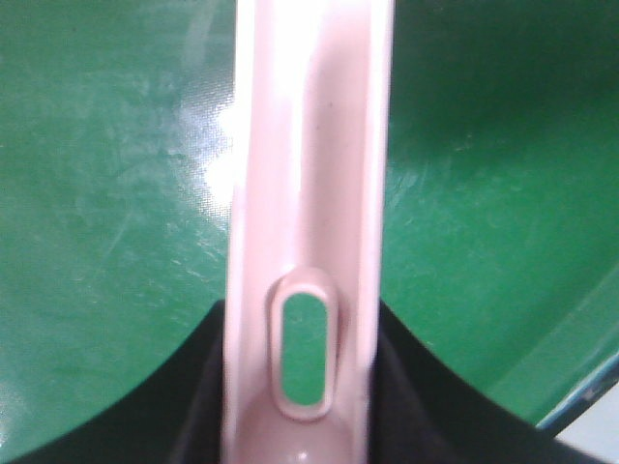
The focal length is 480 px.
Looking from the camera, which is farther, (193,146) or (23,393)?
(23,393)

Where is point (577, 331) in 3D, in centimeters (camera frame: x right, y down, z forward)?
(12.4, 5.2, 21.2)

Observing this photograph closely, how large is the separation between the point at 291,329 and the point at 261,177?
0.123m

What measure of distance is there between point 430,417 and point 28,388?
293 millimetres

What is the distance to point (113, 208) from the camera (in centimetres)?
22.6

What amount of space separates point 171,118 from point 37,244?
0.102m

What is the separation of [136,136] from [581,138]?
17.7 cm

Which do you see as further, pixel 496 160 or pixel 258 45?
pixel 496 160

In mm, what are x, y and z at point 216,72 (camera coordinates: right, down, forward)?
(-32, -56, 191)

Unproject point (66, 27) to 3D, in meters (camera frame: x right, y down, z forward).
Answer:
(-0.092, -0.075, 0.194)

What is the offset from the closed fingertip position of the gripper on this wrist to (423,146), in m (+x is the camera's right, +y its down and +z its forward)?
(0.050, -0.057, 0.069)

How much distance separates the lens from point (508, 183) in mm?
189

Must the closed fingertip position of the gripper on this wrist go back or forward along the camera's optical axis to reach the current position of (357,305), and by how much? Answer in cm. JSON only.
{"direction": "back", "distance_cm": 1.9}

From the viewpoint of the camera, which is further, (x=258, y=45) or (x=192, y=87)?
(x=192, y=87)

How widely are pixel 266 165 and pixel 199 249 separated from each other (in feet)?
0.404

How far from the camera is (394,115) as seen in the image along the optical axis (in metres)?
0.185

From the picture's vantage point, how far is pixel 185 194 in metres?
0.217

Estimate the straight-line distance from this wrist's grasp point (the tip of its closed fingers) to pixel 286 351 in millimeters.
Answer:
106

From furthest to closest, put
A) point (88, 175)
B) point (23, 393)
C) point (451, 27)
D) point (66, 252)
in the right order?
1. point (23, 393)
2. point (66, 252)
3. point (88, 175)
4. point (451, 27)

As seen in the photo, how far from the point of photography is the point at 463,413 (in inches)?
2.67

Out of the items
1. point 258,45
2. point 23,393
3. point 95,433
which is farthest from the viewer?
point 23,393

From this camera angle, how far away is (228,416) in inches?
2.77

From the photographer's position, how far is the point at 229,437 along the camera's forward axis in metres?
0.090

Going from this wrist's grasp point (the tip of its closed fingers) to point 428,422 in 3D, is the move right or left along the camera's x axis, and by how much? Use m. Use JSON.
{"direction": "right", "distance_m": 0.018}

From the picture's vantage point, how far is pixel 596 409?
21.4 centimetres

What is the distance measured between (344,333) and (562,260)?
0.140 m

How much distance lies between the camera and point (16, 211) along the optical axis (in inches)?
9.27
